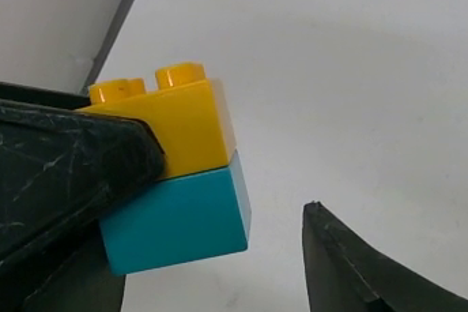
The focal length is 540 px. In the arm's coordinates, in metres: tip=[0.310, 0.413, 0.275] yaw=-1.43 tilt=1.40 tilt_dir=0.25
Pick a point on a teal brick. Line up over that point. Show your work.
Teal brick: at (193, 217)
Going straight down, the gripper lands at: (215, 216)
Offset right in the picture ≈ 0.014 m, ignoring height (the point only appears left of the landing spot because of the viewpoint)
Offset up in the picture ≈ -0.012 m
Picture right, in the arm's axes = (cos(yaw), sin(yaw)) = (cos(-1.43), sin(-1.43)) = (0.140, -0.990)
Picture up, in the arm's axes = (-sin(yaw), cos(yaw)) = (0.990, 0.140)
Move = offset right × picture right + offset up × picture up = 0.014 × (0.140, -0.990) + (-0.012) × (0.990, 0.140) = (-0.010, -0.016) m
New position = tip + move = (0.310, 0.413) + (-0.010, -0.016) = (0.300, 0.397) m
Distance to move = √((-0.010)² + (-0.016)²) = 0.019 m
Lined up to begin with (within 0.02 m)? 0.019 < 0.02, so yes
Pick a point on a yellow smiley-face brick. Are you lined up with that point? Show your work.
Yellow smiley-face brick: at (187, 116)
Going straight down, the gripper lands at: (215, 216)
Offset right in the picture ≈ 0.019 m, ignoring height (the point only appears left of the landing spot because of the viewpoint)
Offset up in the picture ≈ 0.006 m
Picture right, in the arm's axes = (cos(yaw), sin(yaw)) = (cos(-1.43), sin(-1.43)) = (0.140, -0.990)
Picture up, in the arm's axes = (-sin(yaw), cos(yaw)) = (0.990, 0.140)
Move = offset right × picture right + offset up × picture up = 0.019 × (0.140, -0.990) + 0.006 × (0.990, 0.140) = (0.009, -0.018) m
New position = tip + move = (0.310, 0.413) + (0.009, -0.018) = (0.319, 0.395) m
Distance to move = √(0.009² + (-0.018)²) = 0.02012 m
Lined up (within 0.02 m)? 0.02012 ≥ 0.02, so no
